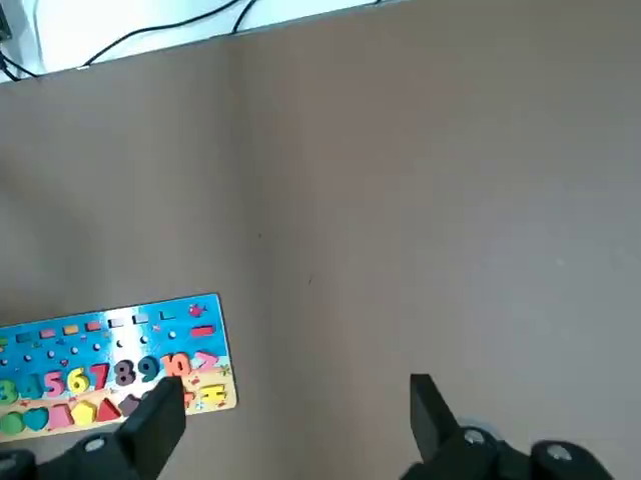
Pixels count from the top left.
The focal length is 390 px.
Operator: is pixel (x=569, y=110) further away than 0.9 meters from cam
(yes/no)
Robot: No.
